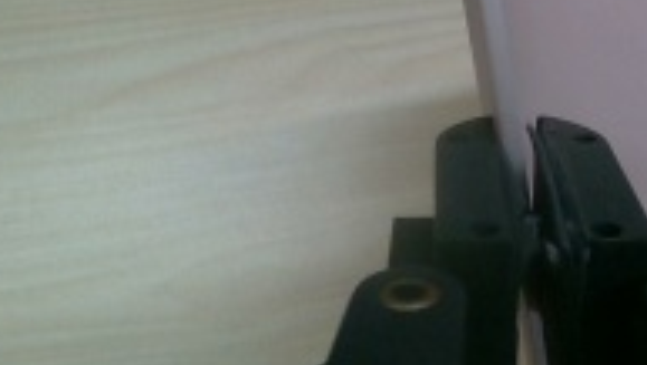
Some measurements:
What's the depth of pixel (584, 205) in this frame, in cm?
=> 8.2 centimeters.
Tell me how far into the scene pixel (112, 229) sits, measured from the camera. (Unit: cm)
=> 26.0 centimeters.
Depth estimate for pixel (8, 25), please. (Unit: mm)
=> 265 millimeters.
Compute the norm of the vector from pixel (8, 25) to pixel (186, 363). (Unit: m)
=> 0.130 meters.
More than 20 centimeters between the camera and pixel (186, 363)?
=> Yes.
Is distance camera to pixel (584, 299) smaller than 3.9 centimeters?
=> No.
